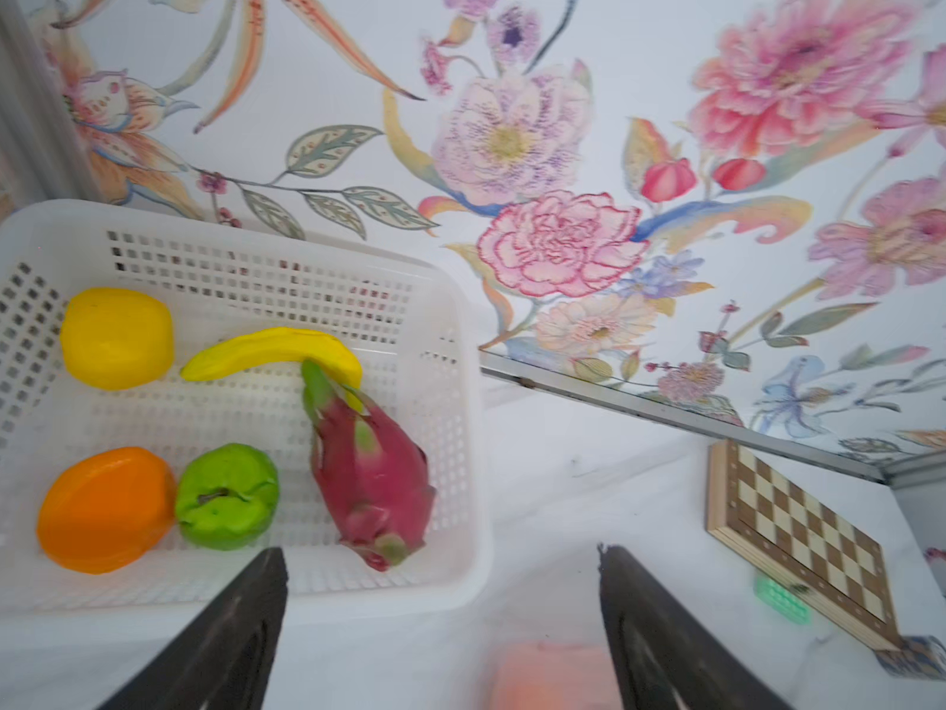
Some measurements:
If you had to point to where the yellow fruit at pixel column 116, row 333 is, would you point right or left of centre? left
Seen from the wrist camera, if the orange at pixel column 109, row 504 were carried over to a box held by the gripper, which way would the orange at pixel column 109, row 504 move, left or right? right
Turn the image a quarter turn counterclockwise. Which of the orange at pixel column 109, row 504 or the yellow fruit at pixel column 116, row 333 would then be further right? the orange
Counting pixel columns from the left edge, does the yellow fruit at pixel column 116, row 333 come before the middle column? yes
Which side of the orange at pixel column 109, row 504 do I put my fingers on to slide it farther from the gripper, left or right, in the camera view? right
